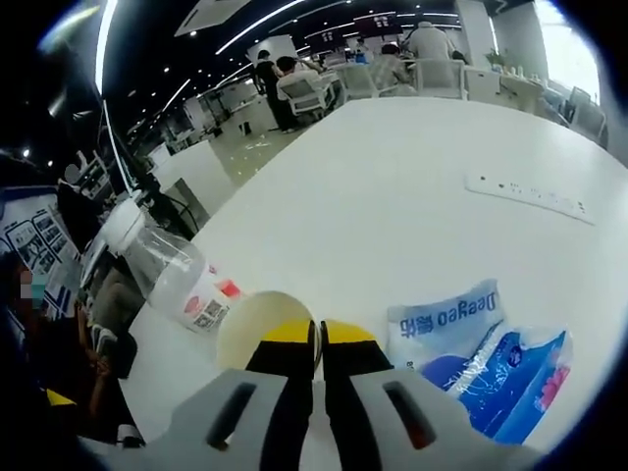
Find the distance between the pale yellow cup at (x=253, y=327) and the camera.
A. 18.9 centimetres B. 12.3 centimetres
B. 12.3 centimetres
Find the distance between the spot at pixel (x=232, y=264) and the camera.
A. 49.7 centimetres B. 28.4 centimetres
B. 28.4 centimetres
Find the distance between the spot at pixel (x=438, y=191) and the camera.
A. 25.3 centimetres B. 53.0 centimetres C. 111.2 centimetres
A. 25.3 centimetres
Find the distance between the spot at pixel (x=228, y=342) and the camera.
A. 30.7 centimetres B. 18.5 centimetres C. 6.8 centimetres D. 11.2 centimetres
D. 11.2 centimetres
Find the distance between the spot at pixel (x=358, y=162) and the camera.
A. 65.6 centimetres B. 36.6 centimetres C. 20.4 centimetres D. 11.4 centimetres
B. 36.6 centimetres
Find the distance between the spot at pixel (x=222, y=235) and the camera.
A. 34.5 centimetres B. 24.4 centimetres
A. 34.5 centimetres
